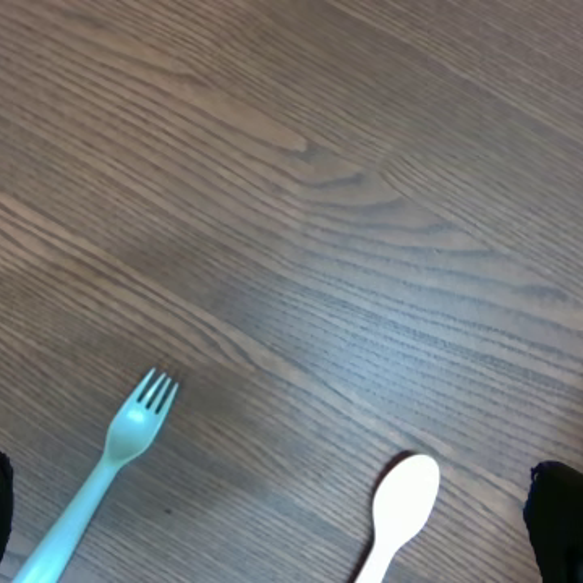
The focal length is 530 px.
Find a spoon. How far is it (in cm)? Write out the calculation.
Position in the image: (407, 491)
Edges: (373, 513), (421, 529)
Apparent span = sqrt((421 - 373)**2 + (529 - 513)**2) = 51 px
Actual span ~ 2.9 cm
Depth = focal length * actual span / apparent span = 530 * 2.9 / 51 = 30.1 cm
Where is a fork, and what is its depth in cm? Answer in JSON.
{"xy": [140, 418], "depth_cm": 29.8}
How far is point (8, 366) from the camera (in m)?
0.303
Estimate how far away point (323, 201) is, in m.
0.323
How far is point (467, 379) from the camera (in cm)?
31.8
